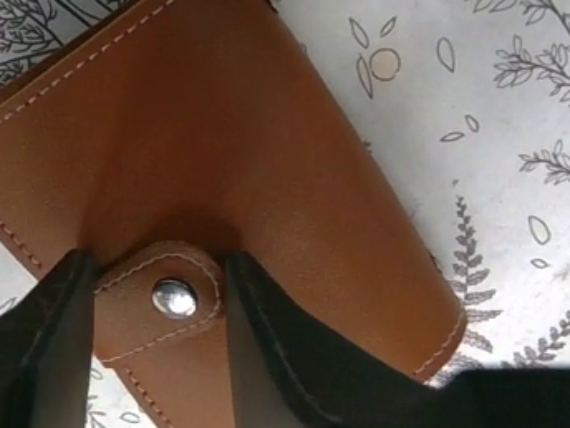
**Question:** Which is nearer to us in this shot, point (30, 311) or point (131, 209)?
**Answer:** In the depth comparison of point (30, 311) and point (131, 209), the closer one is point (30, 311).

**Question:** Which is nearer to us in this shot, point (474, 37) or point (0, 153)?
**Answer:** In the depth comparison of point (474, 37) and point (0, 153), the closer one is point (0, 153).

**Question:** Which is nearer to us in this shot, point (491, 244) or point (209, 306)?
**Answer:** In the depth comparison of point (491, 244) and point (209, 306), the closer one is point (209, 306).

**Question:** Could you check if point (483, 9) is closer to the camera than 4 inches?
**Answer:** nope

